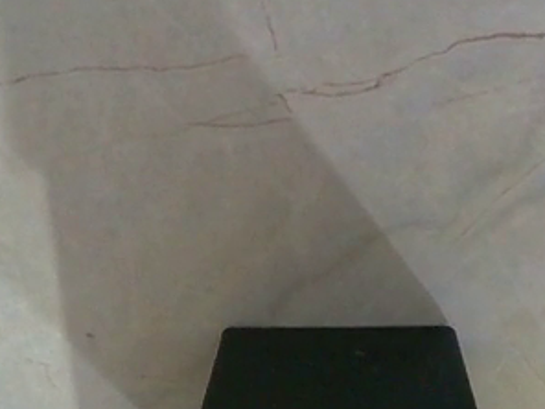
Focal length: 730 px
How far off is the spot at (x=166, y=395) from whoever took this picture (centimeters)? Leave out the unit. -> 10.3
How far does the spot at (x=122, y=124) lie from the point of view of this shot (centimeters)? Leave out the unit. -> 9.0
Depth to the small black lego at (x=337, y=395), please. Answer in centimeters. Leave out the unit. -> 8.4
Not the pixel distance, the real one: how far is the spot at (x=26, y=98) from the small black lego at (x=337, y=395) (centimeters)? Leave out the unit. -> 5.1
What's the depth to the spot at (x=127, y=284) (centimeters)? Leave out the unit. -> 9.8
Check whether the distance from the camera to the spot at (x=544, y=98) is below 4.6cm. Return a boolean. -> False
What's the 3D distance the spot at (x=166, y=395) to the spot at (x=127, y=284) (centimeters)? Leave out the unit. -> 1.8
Is the spot at (x=26, y=98) at less than 17cm from the camera? Return a boolean. -> True
